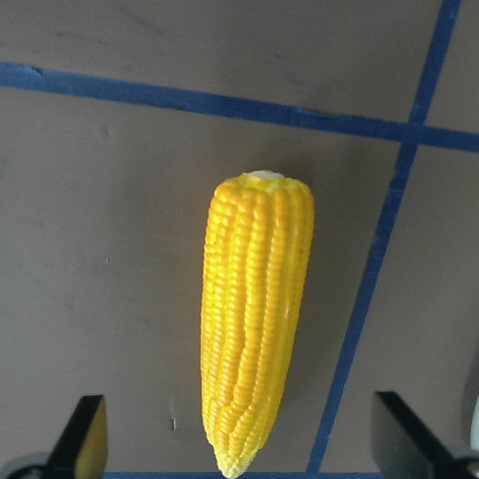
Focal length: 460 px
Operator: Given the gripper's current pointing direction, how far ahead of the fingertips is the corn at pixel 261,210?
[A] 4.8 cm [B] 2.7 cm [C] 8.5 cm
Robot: [A]
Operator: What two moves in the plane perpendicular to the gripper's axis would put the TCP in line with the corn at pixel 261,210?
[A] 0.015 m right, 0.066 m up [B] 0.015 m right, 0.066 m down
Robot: [A]
